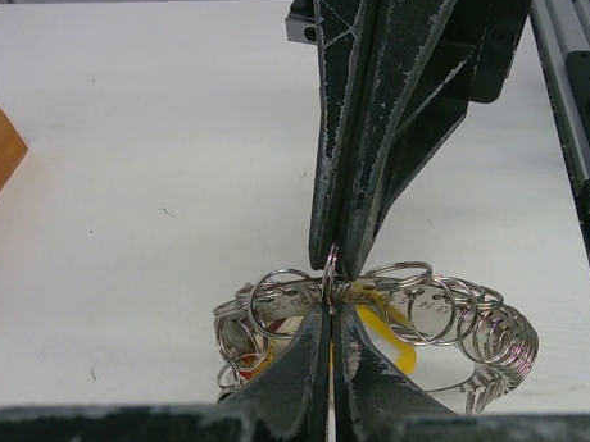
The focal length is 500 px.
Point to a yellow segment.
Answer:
(391,335)

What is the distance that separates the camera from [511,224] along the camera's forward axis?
0.344 metres

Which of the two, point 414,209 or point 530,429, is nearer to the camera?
point 530,429

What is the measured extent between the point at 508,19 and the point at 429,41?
45 mm

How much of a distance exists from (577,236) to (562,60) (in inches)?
8.89

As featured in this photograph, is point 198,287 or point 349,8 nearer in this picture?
point 349,8

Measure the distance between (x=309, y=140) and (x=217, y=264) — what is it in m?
0.146

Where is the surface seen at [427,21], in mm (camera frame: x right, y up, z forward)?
(30, 45, 113)

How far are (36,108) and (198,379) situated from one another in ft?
1.217

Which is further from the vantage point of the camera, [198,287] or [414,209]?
[414,209]

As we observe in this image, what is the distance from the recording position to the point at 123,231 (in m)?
0.391

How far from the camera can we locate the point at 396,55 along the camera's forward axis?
0.383 feet

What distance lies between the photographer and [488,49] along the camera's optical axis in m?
0.151

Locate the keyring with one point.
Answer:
(440, 317)

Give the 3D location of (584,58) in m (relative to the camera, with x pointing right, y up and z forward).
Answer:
(0.271, 0.153, 0.453)

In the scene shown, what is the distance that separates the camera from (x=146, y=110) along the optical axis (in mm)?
500

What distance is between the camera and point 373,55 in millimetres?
120

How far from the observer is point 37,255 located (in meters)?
0.385

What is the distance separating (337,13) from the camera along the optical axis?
0.120m
